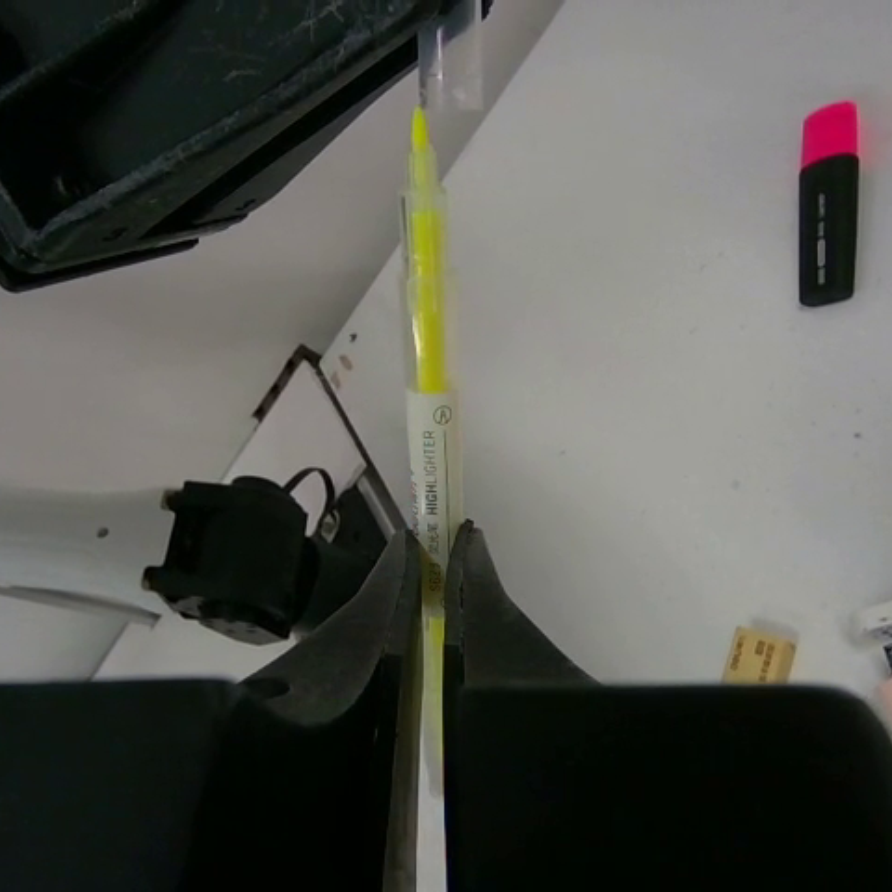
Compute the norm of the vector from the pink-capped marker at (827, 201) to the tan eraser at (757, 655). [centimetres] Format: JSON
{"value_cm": 21.1}

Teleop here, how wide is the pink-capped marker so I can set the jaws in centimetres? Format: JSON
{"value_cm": 2.6}

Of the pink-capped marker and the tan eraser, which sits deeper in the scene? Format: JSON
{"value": "pink-capped marker"}

